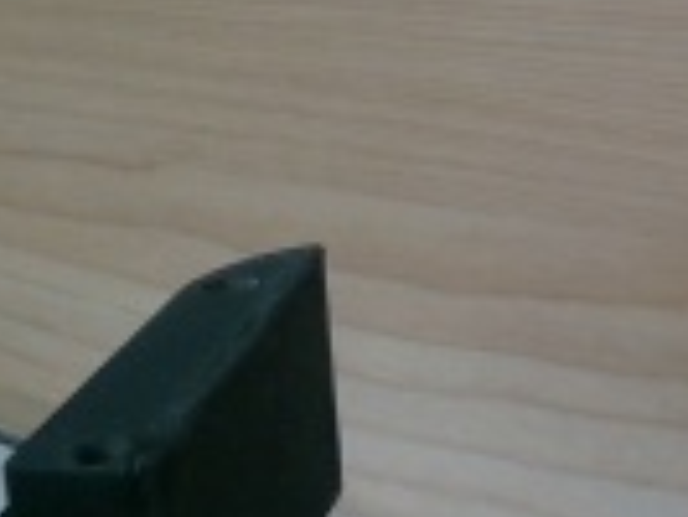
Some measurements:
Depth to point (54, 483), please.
2.7 inches.
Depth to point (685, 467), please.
6.8 inches.
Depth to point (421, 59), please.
10.1 inches.
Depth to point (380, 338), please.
8.3 inches.
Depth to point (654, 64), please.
9.1 inches.
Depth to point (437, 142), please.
9.4 inches.
